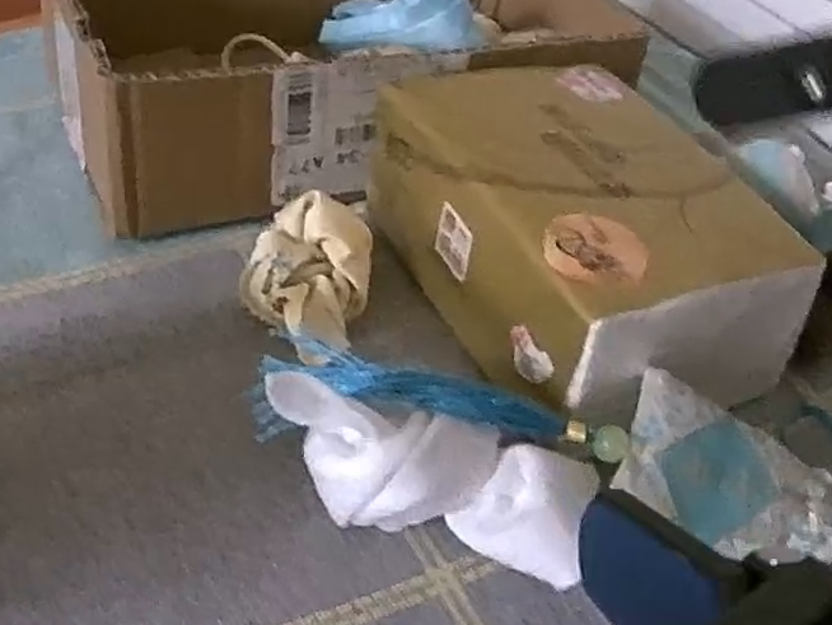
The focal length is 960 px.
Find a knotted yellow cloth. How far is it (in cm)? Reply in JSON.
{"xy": [308, 265], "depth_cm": 30.2}
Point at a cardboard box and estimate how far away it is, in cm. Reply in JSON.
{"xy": [181, 139], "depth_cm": 31.9}
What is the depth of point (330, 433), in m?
0.242
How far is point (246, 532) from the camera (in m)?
0.251
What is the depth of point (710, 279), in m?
0.245
